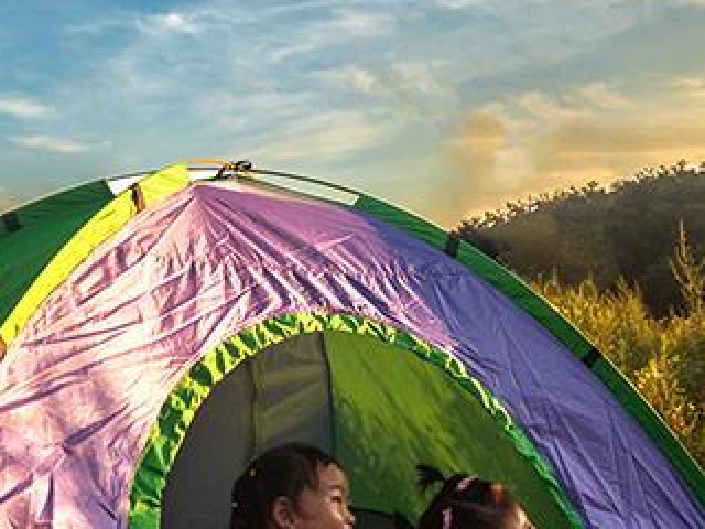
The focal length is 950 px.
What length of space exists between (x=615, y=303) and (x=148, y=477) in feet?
24.1

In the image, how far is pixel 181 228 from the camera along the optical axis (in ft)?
9.62

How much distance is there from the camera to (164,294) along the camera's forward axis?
108 inches

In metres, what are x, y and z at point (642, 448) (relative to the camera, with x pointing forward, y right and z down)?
(3.18, 0.98, 0.63)

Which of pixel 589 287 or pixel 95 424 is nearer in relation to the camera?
pixel 95 424

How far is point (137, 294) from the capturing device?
2.72m

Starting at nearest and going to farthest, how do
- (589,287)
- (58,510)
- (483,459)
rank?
(58,510) → (483,459) → (589,287)

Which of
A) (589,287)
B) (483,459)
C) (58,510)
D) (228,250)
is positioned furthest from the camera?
(589,287)

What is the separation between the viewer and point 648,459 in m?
3.16

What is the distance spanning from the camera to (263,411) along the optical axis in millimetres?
4234

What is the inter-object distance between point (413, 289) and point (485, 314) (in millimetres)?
281

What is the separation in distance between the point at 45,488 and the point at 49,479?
2 centimetres

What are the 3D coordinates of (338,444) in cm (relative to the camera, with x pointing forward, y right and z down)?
(438, -7, 84)

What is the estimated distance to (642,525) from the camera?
3.03m

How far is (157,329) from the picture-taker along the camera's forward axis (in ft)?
8.78

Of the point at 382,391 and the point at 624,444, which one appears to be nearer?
the point at 624,444

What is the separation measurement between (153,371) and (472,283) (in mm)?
1232

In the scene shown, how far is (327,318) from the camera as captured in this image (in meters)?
2.93

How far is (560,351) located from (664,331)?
4.40 metres

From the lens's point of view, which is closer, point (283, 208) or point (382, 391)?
point (283, 208)

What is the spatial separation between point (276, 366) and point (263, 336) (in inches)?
59.1

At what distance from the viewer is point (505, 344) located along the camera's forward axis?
10.4 feet

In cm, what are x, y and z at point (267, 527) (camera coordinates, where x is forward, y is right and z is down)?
(282, -25, 79)
